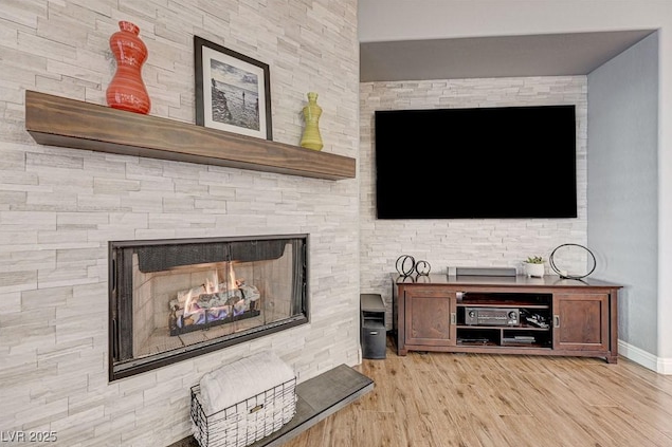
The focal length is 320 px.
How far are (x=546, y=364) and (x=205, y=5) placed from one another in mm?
3256

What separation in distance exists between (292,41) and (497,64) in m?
1.91

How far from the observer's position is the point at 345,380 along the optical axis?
2039 millimetres

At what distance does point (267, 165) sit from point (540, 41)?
7.89ft

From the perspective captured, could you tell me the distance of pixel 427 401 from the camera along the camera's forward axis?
1.93 metres

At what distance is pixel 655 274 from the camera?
7.68 ft

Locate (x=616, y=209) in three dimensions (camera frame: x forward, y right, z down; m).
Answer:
(2.66, 2.35, -0.11)

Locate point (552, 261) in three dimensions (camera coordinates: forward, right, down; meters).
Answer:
(2.98, 2.04, 0.36)

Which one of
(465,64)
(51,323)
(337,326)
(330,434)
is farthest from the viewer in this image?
(465,64)

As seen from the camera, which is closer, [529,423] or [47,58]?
[47,58]

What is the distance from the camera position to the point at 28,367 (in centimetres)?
112

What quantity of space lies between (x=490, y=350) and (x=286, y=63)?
2.60m

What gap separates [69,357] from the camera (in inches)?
47.2

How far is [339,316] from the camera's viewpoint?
7.40 ft

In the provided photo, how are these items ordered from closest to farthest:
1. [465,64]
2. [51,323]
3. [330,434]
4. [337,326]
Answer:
[51,323], [330,434], [337,326], [465,64]

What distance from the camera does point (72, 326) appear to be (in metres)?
1.21

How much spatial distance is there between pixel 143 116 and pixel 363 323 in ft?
6.83

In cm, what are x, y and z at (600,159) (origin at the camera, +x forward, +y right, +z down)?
(283, 236, -57)

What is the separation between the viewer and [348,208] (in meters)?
2.33

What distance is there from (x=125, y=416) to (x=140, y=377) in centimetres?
15

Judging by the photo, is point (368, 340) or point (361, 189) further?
point (361, 189)

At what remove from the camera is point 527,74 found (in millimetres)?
2973

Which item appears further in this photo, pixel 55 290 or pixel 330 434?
pixel 330 434
